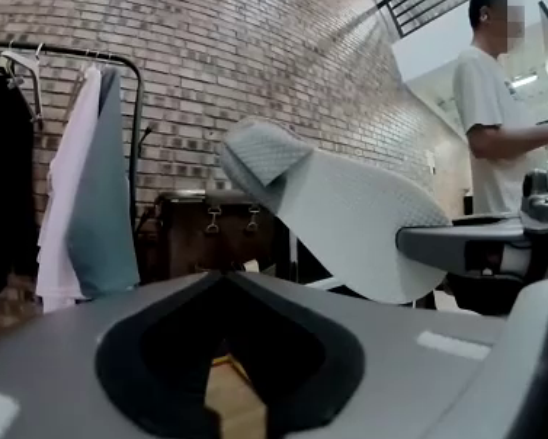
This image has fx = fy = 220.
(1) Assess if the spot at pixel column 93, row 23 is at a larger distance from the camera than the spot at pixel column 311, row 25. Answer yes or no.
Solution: no
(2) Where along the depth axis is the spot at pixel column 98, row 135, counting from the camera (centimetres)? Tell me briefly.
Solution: 32 cm, roughly.
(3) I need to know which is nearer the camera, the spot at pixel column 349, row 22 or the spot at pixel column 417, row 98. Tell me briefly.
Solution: That would be the spot at pixel column 349, row 22.
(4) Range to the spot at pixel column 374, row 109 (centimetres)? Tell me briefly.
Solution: Somewhere near 185 cm.
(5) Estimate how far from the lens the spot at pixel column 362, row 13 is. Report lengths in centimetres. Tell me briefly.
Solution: Looks like 204 cm.
